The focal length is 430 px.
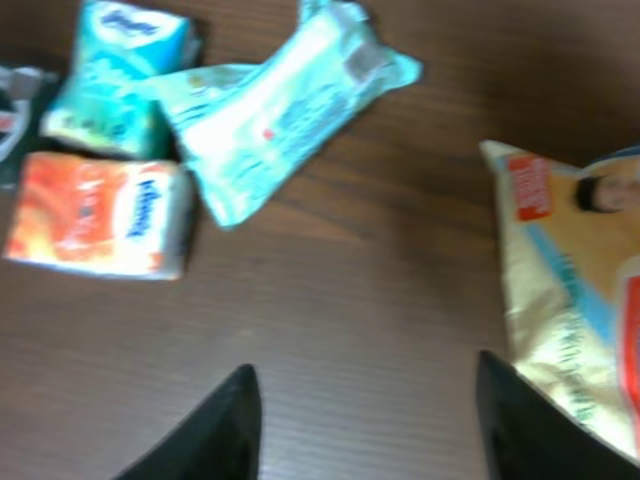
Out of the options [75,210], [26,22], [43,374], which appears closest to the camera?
[75,210]

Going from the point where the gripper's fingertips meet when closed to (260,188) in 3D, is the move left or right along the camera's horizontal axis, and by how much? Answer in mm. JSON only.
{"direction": "left", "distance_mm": 36}

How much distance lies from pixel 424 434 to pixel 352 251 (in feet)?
0.312

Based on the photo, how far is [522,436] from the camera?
0.062 m

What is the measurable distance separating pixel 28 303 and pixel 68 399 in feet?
0.175

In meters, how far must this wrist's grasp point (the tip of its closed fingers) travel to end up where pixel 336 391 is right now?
0.123

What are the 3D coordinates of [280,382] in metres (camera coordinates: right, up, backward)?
(-0.019, -0.069, -0.214)

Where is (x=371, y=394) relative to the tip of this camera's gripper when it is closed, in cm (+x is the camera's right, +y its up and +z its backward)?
(1.7, -4.0, -11.4)

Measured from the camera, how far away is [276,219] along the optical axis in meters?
0.227

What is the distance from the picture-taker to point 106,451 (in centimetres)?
21.8

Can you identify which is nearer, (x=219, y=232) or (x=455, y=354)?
(x=455, y=354)

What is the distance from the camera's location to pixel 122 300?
0.748 feet

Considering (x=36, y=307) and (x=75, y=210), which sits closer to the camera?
(x=75, y=210)

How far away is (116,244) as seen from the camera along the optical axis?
200 millimetres

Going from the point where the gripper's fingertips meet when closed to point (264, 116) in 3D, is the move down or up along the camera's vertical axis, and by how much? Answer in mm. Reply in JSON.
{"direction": "up", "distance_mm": 89}

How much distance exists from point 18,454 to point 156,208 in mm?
140

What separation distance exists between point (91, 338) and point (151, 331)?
0.101 feet

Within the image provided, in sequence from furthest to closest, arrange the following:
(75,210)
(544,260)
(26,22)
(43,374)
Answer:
(26,22) > (43,374) > (75,210) > (544,260)

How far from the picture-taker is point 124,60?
21.0 centimetres

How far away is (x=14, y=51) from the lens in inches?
10.06

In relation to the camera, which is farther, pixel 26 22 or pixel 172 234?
pixel 26 22

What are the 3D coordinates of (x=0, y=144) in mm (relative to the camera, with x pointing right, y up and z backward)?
(-153, 46, -220)

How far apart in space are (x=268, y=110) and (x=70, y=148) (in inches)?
4.08

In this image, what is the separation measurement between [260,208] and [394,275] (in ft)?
0.252

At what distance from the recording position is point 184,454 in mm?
63

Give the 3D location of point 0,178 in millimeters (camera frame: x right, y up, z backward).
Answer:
(-151, 29, -217)

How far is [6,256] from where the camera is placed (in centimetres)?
23.8
